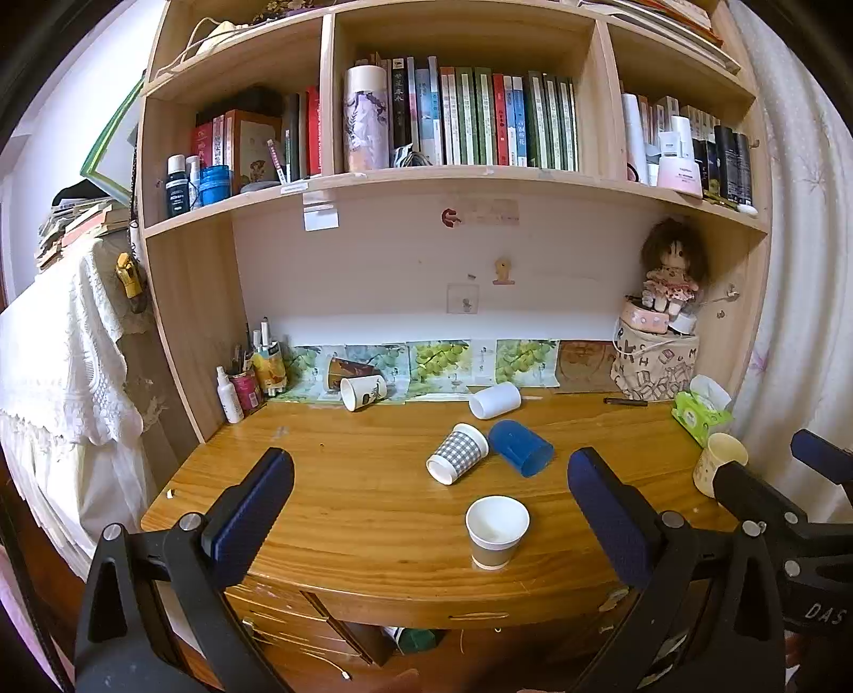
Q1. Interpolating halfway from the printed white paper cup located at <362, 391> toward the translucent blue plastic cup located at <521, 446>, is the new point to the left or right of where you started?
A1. Right

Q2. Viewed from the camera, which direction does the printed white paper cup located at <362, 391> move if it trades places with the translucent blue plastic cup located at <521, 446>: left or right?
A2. Right

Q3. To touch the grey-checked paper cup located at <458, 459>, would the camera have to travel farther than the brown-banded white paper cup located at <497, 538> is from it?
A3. Yes

